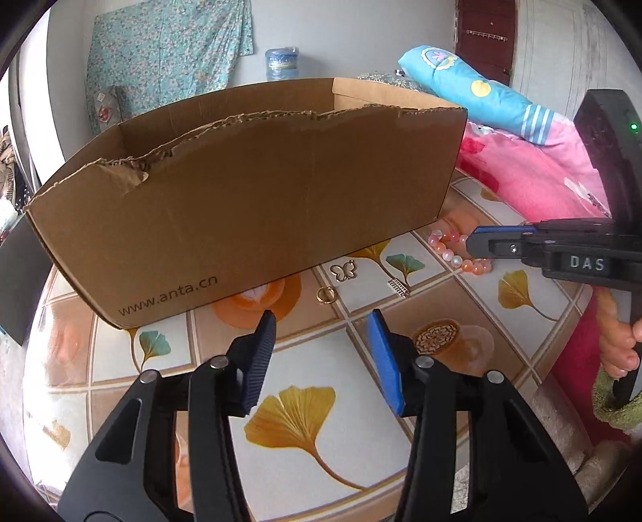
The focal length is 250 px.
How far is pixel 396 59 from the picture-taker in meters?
1.781

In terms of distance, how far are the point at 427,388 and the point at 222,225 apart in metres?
0.118

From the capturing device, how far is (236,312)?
15.3 centimetres

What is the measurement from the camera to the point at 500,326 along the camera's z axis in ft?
0.459

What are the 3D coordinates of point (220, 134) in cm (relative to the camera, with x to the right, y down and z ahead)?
(-4.4, -5.2, 9.0)

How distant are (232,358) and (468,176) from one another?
340mm

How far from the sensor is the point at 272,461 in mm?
88

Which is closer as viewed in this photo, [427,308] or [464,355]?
[464,355]

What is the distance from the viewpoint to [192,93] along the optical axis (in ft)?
4.520

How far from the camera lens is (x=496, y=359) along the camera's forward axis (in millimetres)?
122

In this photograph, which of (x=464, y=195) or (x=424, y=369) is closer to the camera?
(x=424, y=369)

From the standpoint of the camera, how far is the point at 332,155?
0.409 ft

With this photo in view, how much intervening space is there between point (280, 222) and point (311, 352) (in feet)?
0.254

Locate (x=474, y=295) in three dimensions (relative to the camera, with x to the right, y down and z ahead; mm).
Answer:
(116, 31, 162)

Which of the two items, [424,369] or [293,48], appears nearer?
[424,369]

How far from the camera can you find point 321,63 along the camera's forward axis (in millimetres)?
1621

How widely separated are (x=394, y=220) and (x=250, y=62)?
2.016 meters

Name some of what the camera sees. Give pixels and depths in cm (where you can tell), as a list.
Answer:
- table (175,353): 12.7 cm
- box (249,200): 12.0 cm
- ring (326,294)
